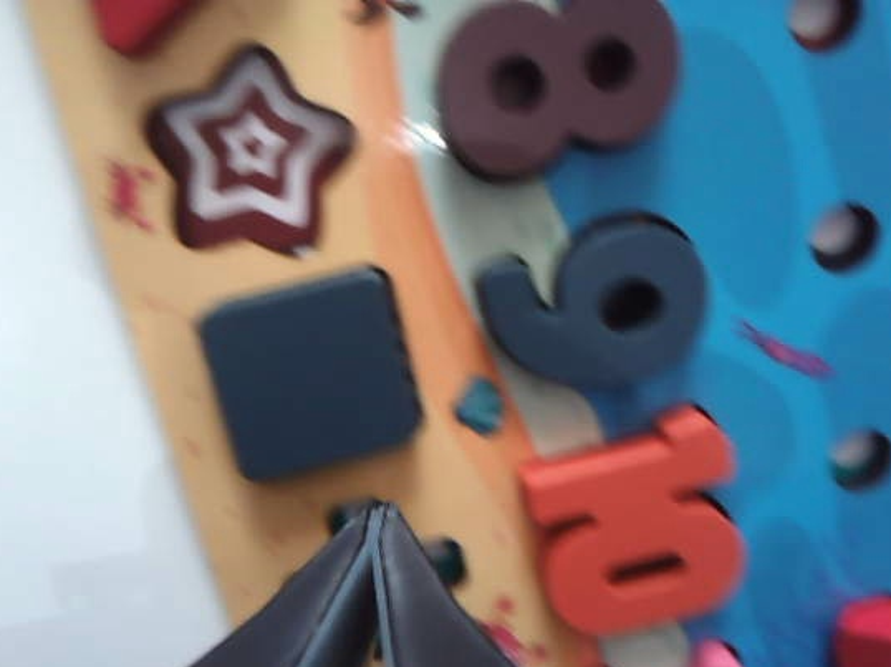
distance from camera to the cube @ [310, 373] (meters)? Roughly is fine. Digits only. 0.13
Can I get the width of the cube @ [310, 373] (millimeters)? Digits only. 34
